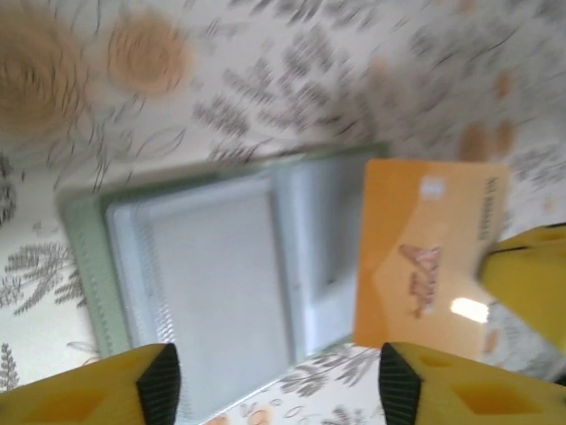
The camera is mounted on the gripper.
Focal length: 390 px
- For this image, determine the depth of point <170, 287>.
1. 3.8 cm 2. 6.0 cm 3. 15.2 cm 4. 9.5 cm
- 3
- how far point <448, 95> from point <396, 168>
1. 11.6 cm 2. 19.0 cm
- 1
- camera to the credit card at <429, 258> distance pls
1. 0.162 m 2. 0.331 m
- 1
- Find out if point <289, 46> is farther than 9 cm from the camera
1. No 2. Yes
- 2
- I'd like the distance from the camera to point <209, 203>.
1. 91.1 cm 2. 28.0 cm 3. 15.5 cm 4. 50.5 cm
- 3
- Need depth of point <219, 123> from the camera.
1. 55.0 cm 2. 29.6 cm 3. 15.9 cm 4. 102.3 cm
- 3
